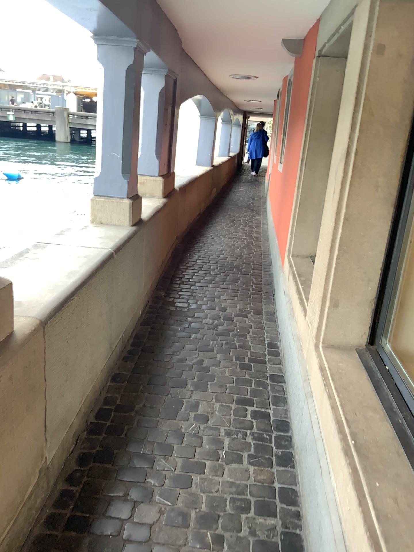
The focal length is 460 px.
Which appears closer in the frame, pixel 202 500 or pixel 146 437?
pixel 202 500

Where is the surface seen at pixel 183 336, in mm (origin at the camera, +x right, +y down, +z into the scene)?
(-156, 452, 3129)

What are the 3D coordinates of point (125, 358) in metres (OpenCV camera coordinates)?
(-0.49, 0.54, 2.81)

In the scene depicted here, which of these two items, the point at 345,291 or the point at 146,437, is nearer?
the point at 345,291

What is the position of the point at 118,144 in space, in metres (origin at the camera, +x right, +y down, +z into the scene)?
(-0.55, -0.79, 2.90)

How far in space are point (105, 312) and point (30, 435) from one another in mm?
929

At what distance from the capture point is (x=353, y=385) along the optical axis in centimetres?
165

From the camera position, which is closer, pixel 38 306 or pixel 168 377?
pixel 38 306

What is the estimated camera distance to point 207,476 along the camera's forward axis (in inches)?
74.1

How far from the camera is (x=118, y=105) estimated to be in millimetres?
2842

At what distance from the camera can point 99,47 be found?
8.98 ft

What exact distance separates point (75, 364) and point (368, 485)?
124cm

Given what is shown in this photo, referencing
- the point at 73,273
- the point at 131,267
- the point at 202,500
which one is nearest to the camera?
the point at 202,500

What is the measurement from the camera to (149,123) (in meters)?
4.08

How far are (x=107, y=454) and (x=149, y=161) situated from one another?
111 inches

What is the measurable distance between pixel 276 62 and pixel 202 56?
0.74 m

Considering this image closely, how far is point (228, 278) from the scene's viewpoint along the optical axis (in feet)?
14.2

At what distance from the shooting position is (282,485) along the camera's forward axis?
187cm

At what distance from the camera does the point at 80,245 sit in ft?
8.01

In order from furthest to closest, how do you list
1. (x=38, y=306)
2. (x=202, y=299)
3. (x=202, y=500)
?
(x=202, y=299) → (x=202, y=500) → (x=38, y=306)

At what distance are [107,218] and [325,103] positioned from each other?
63.6 inches

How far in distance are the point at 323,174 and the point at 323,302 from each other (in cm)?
155

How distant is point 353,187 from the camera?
5.84ft
